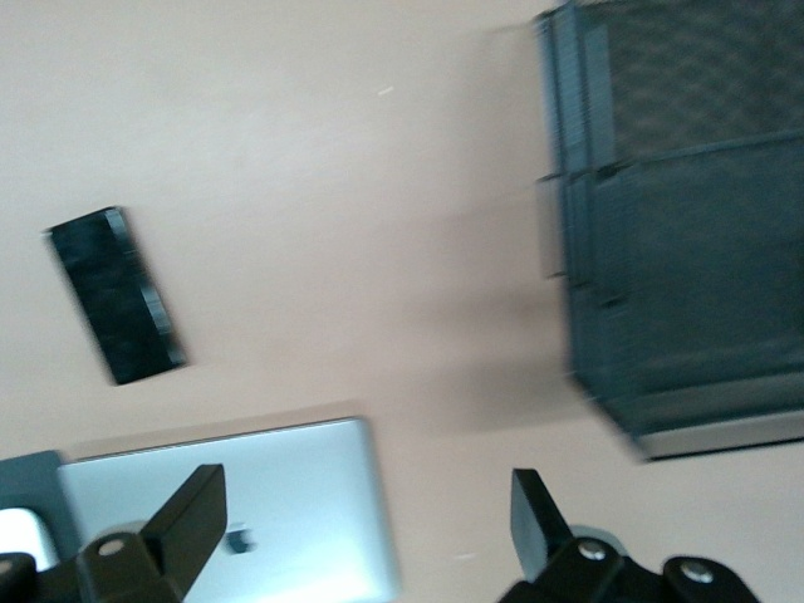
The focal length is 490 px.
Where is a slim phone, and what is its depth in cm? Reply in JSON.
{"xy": [114, 295], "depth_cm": 45.0}
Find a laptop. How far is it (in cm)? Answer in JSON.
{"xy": [240, 516], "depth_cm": 49.2}
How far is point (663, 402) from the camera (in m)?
0.387
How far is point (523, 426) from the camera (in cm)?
48.3
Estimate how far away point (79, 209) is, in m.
0.437
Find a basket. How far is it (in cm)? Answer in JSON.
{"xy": [686, 226], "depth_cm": 44.2}
